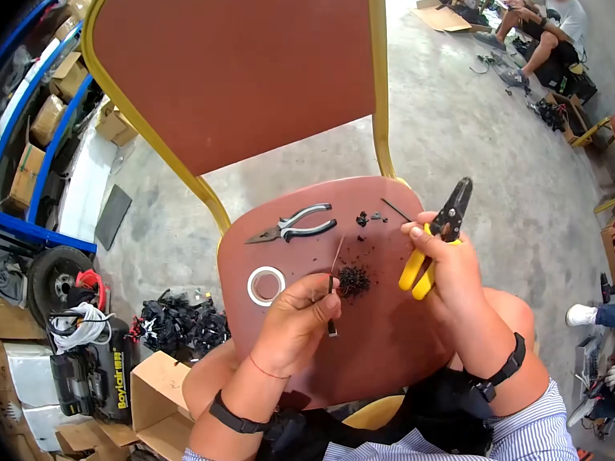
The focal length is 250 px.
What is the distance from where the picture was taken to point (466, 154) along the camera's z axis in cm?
85.0

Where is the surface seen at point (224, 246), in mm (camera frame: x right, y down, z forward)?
(-156, 28, 447)

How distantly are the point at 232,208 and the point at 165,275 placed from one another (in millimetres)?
443

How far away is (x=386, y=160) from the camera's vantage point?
47.2 cm

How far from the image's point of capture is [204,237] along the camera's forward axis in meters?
0.95

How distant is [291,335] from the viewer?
0.821ft

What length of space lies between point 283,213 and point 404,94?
0.94m

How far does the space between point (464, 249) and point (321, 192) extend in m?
0.26

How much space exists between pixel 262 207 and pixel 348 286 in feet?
0.67

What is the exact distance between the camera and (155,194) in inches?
42.47

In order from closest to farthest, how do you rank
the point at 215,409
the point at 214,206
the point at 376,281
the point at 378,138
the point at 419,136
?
the point at 215,409 → the point at 376,281 → the point at 378,138 → the point at 214,206 → the point at 419,136

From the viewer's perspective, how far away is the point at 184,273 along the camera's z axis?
94.3cm

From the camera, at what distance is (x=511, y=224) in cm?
75.3

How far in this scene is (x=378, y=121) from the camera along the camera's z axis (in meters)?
0.40

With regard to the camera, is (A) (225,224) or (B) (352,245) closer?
(B) (352,245)

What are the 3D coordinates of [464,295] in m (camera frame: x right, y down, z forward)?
(0.167, 0.069, 0.221)

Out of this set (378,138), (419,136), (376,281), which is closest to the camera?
(376,281)

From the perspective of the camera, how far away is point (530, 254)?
70.2cm

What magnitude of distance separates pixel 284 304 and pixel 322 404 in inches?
8.75

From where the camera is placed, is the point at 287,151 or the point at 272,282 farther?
the point at 287,151

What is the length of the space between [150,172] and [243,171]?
0.61 m

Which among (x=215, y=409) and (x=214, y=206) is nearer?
(x=215, y=409)

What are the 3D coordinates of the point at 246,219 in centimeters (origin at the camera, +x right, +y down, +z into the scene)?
(-11.2, -1.9, 44.2)
